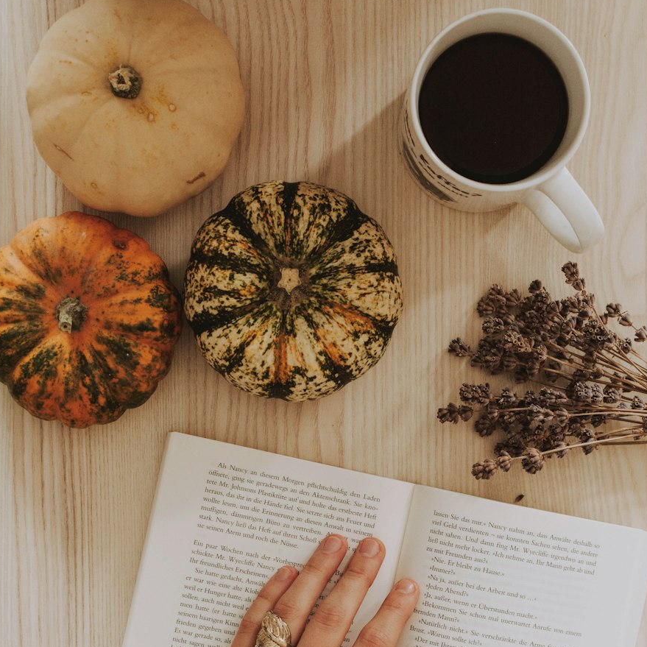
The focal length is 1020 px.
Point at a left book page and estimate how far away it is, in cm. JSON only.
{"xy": [216, 589], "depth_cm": 52.9}
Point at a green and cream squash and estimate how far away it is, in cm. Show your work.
Position in the image: (291, 290)
Edge pixels: (247, 188), (333, 389)
Apparent size = sqrt((333 - 247)^2 + (389 - 188)^2) = 219 px
Real size: about 10.2 cm
Depth = focal length * real size / apparent size = 1020 * 10.2 / 219 = 47.5 cm
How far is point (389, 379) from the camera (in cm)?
53.5
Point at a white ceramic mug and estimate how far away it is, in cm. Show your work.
Position in the image: (534, 187)
Edge pixels: (464, 17), (572, 251)
Apparent size = sqrt((572 - 464)^2 + (251 - 17)^2) = 258 px
Real size: about 11.7 cm
Depth = focal length * real size / apparent size = 1020 * 11.7 / 258 = 46.3 cm
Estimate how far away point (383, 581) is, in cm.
53.0
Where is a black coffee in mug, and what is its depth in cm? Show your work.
Position in the image: (493, 107)
Edge pixels: (453, 43), (533, 171)
Apparent size = sqrt((533 - 453)^2 + (171 - 43)^2) = 151 px
Real size: about 7.0 cm
Depth = focal length * real size / apparent size = 1020 * 7.0 / 151 = 47.3 cm
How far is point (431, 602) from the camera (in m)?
0.530
